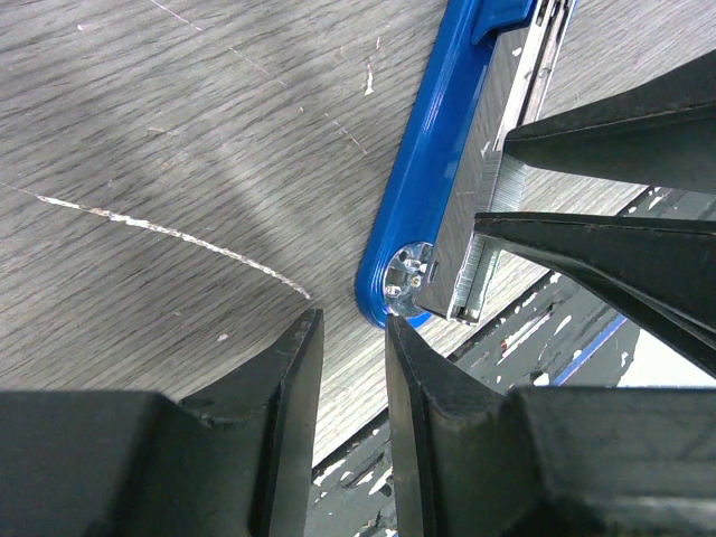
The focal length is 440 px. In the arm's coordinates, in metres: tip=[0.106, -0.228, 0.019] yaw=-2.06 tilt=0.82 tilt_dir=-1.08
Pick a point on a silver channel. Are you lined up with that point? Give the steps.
Silver channel: at (520, 69)
Going straight down, the gripper lands at: (339, 313)
Offset right in the picture ~ 0.044 m
Offset up in the picture ~ 0.080 m
Picture right, in the arm's axes = (cos(yaw), sin(yaw)) = (cos(-2.06), sin(-2.06)) = (-0.470, -0.883)
Picture up, in the arm's axes = (-sin(yaw), cos(yaw)) = (0.883, -0.470)
Move = offset right * picture right + offset up * picture up = 0.044 * (-0.470, -0.883) + 0.080 * (0.883, -0.470) = (0.050, -0.076) m
Goal = tip + move = (0.106, -0.228) + (0.050, -0.076) = (0.156, -0.304) m
Length of the move = sqrt(0.050**2 + (-0.076)**2) = 0.091 m
Lined up (within 0.02 m)? 0.091 >= 0.02, so no
